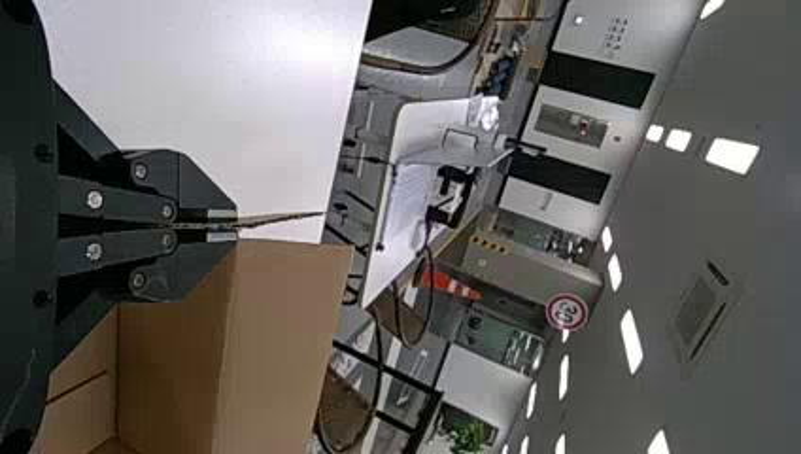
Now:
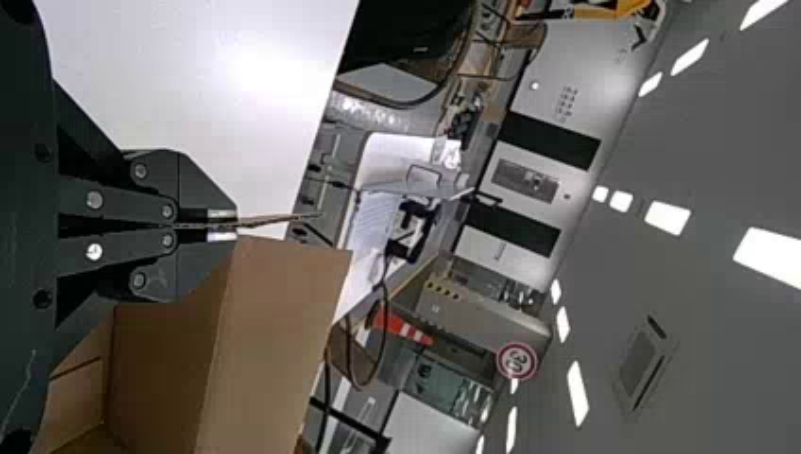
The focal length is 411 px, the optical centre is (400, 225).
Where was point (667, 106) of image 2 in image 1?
[735, 28]
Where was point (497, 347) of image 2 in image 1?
[546, 298]
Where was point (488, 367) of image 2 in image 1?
[538, 317]
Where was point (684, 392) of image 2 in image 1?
[748, 340]
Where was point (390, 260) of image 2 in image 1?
[431, 225]
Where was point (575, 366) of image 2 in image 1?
[628, 314]
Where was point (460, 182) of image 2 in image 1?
[498, 144]
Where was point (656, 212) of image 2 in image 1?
[718, 150]
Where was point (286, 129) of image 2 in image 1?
[315, 129]
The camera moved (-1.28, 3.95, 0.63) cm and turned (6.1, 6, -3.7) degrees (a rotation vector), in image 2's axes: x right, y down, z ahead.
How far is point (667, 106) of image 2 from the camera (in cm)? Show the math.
Same point in image 1: (735, 28)
Lens distortion: small
Corrected for the turn = (735, 28) rotated by (-6.1, -6, 3.7) degrees = (667, 109)
Disparity in y = 109 - 106 = 3 px, too small to triangulate
Depth ≈ 653.9 cm
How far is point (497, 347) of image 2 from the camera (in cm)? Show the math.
Same point in image 1: (546, 298)
Lens distortion: small
Corrected for the turn = (546, 298) rotated by (-6.1, -6, 3.7) degrees = (496, 349)
Disparity in y = 349 - 347 = 2 px, too small to triangulate
Depth ≈ 801.3 cm
